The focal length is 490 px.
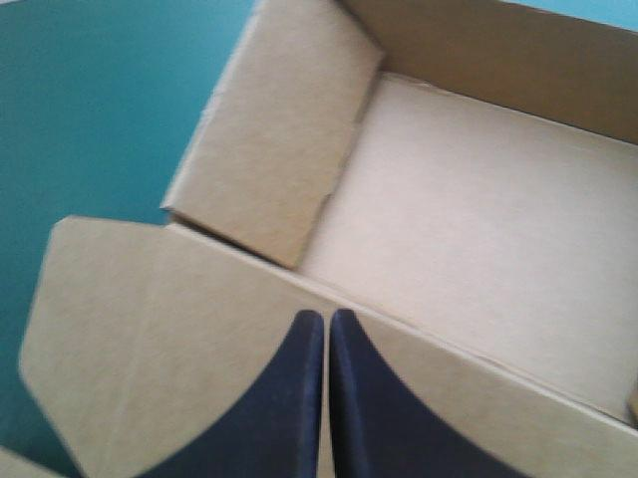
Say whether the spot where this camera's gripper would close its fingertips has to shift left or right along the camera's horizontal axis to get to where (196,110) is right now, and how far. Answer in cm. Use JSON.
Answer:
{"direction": "left", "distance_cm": 10.3}

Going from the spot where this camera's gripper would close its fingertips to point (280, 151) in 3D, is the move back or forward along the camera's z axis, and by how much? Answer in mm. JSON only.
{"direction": "forward", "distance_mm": 180}

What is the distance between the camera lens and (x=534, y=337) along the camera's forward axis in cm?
32.4

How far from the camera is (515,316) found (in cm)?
32.9

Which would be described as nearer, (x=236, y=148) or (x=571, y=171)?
(x=236, y=148)

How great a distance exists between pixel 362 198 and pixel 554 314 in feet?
0.49

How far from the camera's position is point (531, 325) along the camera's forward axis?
1.069 feet

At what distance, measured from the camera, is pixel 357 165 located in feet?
1.24

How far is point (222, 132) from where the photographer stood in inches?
10.43

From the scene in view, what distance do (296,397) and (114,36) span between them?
454 millimetres

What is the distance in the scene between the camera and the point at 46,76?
0.45 meters

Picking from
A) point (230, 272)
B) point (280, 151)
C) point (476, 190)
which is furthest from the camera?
point (476, 190)

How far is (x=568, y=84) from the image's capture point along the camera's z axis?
31.3 cm

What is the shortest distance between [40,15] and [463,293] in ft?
1.49

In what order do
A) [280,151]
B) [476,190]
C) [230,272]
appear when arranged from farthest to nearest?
1. [476,190]
2. [280,151]
3. [230,272]

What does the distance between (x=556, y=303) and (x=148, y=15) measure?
412 mm

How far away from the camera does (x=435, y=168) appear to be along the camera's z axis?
1.204 feet

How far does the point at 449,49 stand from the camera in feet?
1.08

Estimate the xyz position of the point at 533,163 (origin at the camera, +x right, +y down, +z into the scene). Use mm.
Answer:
(155, -38, 357)

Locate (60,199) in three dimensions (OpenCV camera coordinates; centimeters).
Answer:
(-21.2, -1.3, 40.8)

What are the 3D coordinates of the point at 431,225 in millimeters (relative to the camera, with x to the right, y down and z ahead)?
(81, 7, 355)

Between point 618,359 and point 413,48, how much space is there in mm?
244

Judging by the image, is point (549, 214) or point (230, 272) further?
point (549, 214)

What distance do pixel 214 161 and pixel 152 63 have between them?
0.22 meters

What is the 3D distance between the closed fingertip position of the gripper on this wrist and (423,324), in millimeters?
228

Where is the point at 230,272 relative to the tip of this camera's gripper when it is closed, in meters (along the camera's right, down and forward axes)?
(-0.044, -0.004, 0.120)
